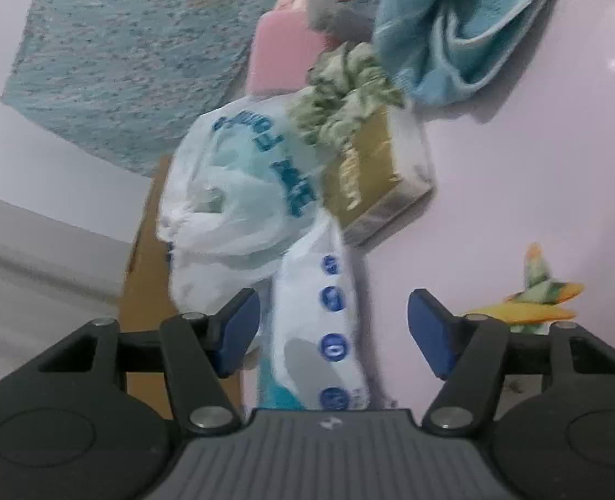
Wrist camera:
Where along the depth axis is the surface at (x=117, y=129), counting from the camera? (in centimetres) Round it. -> About 189 cm
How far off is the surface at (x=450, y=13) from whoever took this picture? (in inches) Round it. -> About 7 in
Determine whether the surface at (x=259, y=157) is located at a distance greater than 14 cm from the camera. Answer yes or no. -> Yes
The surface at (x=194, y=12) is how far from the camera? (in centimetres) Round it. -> About 160 cm
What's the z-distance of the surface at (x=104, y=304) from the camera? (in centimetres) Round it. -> About 174 cm
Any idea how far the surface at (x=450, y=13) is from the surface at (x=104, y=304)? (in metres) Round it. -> About 1.92 m
